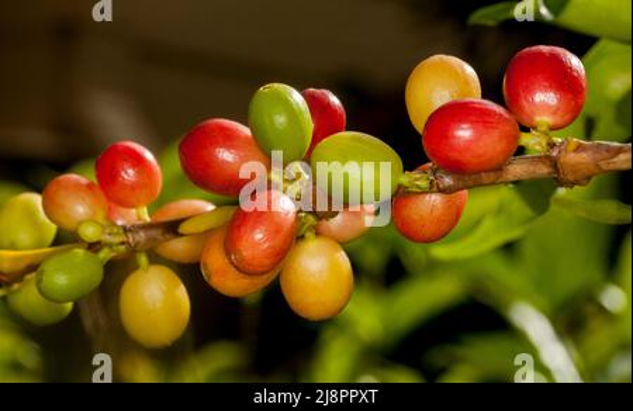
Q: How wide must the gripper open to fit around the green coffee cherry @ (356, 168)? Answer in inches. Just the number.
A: 0.5
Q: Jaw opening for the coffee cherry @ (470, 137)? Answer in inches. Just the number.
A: 0.5
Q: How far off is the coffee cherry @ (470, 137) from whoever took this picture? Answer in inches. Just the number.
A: 9.0
